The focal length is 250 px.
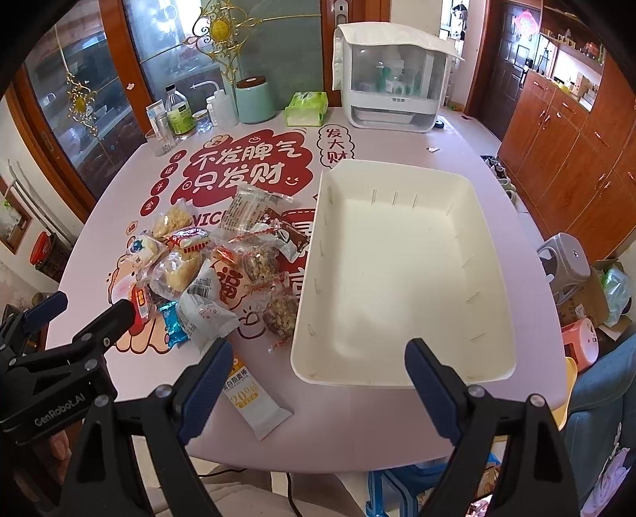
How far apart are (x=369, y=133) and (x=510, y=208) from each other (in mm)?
396

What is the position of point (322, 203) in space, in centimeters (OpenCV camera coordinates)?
(0.5, -9.7, 32.8)

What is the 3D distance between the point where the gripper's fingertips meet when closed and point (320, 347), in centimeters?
17.7

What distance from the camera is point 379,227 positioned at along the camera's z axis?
0.39 metres

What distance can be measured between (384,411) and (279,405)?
12.9cm

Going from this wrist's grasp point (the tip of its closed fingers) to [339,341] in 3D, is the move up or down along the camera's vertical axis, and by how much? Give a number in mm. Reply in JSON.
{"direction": "down", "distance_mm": 49}

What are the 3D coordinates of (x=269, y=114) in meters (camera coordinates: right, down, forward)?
(-0.145, -0.473, 0.599)

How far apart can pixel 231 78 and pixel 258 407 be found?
2.800 ft

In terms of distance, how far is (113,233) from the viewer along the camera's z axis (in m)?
0.43

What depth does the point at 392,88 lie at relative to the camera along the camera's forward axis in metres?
0.44

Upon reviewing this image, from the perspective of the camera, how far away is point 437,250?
36.0 cm

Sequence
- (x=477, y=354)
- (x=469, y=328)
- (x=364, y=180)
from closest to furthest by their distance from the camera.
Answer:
(x=477, y=354)
(x=469, y=328)
(x=364, y=180)

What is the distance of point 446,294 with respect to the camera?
323mm

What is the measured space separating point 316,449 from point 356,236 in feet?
1.02

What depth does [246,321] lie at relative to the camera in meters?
0.32

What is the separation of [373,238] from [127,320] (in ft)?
1.13

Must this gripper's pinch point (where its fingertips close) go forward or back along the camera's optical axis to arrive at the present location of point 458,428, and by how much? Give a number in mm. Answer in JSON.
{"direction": "back", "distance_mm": 69}

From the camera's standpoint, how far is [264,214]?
358 millimetres

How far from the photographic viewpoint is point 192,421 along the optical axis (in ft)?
0.22

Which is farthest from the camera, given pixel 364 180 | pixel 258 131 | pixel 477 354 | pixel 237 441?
pixel 258 131

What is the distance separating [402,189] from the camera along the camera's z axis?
377 mm

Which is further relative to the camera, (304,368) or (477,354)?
(477,354)

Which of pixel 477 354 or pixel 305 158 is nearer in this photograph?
pixel 477 354

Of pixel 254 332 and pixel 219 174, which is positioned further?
pixel 219 174

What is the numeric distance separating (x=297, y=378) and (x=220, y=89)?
2.445 feet

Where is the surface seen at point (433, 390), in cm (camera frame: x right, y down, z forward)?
(4.7, 4.8, 8.4)

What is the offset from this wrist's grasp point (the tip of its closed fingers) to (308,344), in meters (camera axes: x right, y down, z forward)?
(-0.013, 0.046, 0.148)
